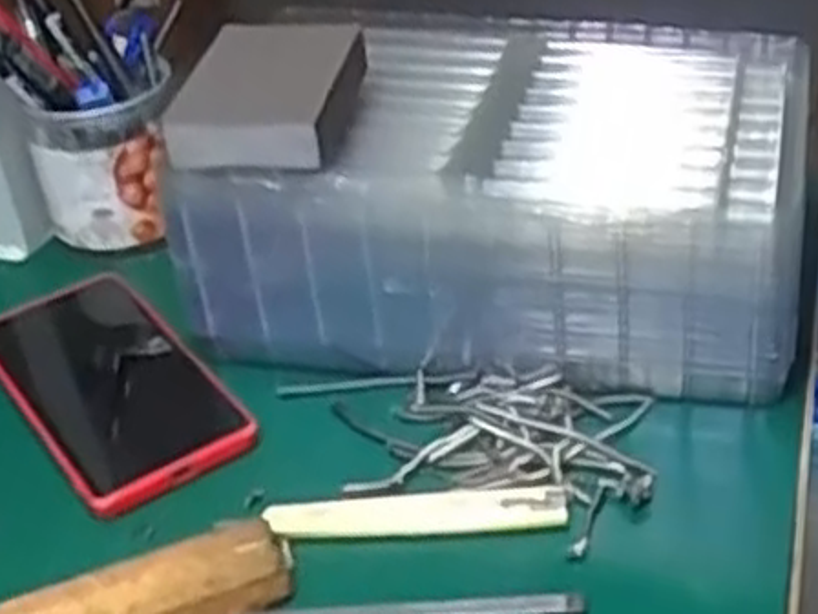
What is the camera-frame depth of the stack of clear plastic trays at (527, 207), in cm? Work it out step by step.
Edge pixels: (164, 174), (804, 227)
True size across the line of sight ≈ 31.8 cm
Size in pixels = sqrt((804 - 164)^2 + (227 - 174)^2) = 642 px
Focal length ≈ 1260 px
Depth = focal length * true size / size in pixels = 1260 * 31.8 / 642 = 62.4 cm
